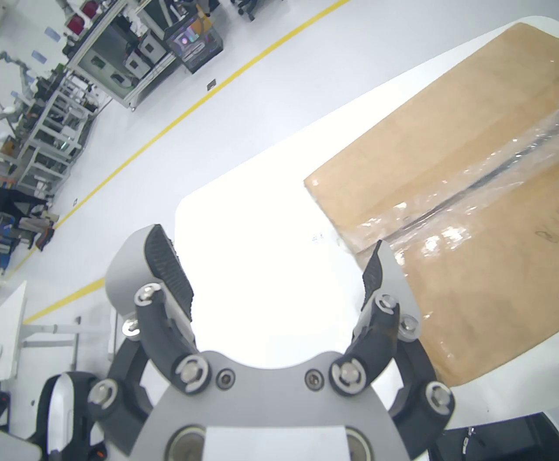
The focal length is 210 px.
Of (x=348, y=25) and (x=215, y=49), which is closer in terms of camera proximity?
(x=348, y=25)

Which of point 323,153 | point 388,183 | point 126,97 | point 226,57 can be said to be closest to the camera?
point 388,183

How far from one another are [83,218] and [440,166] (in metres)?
3.337

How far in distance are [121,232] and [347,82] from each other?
2200mm

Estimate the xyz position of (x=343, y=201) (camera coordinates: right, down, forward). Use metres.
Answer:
(0.081, -0.035, 0.238)

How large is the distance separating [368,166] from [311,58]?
1716 millimetres

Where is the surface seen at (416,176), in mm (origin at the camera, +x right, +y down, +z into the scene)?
(149, -57, 209)

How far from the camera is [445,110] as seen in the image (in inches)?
8.42

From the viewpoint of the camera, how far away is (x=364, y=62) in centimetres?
123.8

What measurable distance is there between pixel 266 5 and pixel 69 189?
144.31 inches

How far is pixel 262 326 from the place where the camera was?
16.03 inches

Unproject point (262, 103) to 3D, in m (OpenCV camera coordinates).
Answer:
(-0.073, -0.971, 1.552)

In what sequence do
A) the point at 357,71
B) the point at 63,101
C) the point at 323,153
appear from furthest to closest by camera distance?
the point at 63,101
the point at 357,71
the point at 323,153

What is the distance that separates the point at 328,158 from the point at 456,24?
1517 mm

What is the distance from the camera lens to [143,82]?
2.467 metres

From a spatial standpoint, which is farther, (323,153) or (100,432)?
(100,432)

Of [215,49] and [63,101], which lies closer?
[215,49]

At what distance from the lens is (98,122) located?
3.384 m

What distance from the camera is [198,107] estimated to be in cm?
195.4

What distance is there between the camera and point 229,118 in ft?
5.478

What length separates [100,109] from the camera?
356.3cm

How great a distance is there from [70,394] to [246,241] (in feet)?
5.832

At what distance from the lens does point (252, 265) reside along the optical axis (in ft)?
1.506
